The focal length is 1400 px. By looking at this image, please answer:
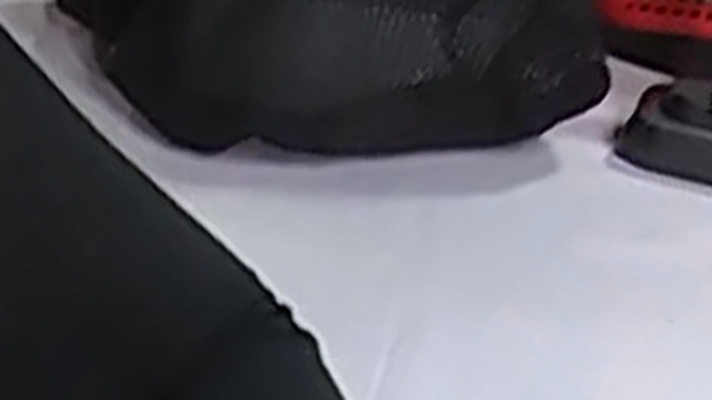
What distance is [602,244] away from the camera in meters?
0.508

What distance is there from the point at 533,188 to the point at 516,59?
0.049 meters

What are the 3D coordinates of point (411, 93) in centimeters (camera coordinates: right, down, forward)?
(2.0, -3.9, 51.6)

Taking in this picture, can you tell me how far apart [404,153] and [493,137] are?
0.110 ft

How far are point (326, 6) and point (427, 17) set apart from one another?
0.039 meters

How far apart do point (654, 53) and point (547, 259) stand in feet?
0.567

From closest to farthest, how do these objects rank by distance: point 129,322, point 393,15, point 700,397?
point 129,322 < point 700,397 < point 393,15

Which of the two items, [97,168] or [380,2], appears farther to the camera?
[380,2]

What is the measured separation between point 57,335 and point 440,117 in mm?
260

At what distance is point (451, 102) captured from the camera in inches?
20.38

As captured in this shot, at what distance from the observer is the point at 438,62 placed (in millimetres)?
511

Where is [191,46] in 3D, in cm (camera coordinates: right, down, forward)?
(-6.2, -5.8, 52.6)

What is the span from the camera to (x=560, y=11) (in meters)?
0.531

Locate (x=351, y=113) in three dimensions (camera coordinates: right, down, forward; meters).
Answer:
(-0.002, -0.032, 0.521)

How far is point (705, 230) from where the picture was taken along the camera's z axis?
0.520 meters

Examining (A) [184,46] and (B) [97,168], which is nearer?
(B) [97,168]

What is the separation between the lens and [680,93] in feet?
1.815

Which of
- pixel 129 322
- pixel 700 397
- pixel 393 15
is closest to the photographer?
pixel 129 322

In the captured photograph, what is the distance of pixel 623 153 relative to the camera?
55.6cm

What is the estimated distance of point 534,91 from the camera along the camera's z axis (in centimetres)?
52.5

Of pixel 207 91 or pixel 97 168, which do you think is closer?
pixel 97 168

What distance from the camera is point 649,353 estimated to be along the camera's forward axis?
1.511ft

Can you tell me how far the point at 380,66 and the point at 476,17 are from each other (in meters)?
0.040
